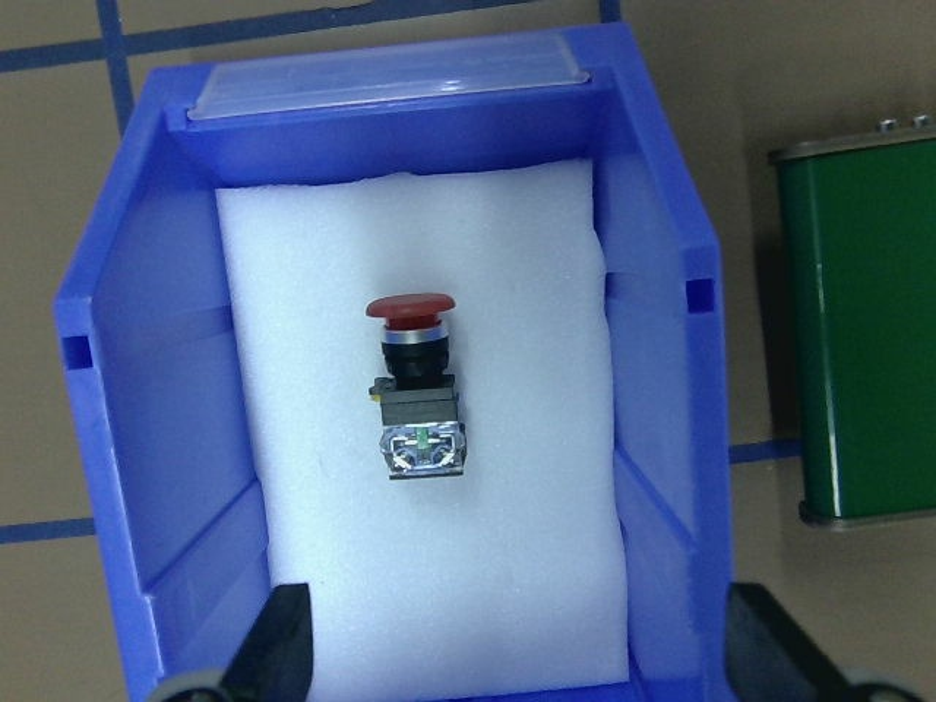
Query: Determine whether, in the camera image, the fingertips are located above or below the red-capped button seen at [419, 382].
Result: below
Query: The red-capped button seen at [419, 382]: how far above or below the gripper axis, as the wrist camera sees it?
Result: up by 3.1 centimetres
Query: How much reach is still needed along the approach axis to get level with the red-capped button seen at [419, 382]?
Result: 12.6 centimetres
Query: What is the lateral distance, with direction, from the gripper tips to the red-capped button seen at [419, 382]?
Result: left by 3.5 centimetres
